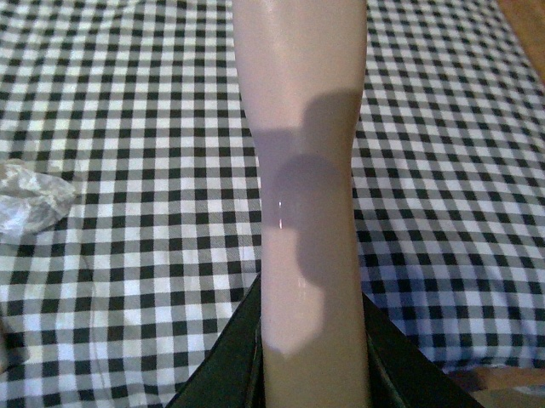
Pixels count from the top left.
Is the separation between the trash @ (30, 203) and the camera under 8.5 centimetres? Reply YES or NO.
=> NO
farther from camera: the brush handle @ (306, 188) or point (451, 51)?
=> Point (451, 51)
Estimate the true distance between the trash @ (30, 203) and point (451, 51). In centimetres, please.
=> About 37.8 centimetres
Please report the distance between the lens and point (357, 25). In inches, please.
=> About 3.7 inches
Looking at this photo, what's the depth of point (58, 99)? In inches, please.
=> About 10.0 inches
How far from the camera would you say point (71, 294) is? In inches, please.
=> About 8.0 inches
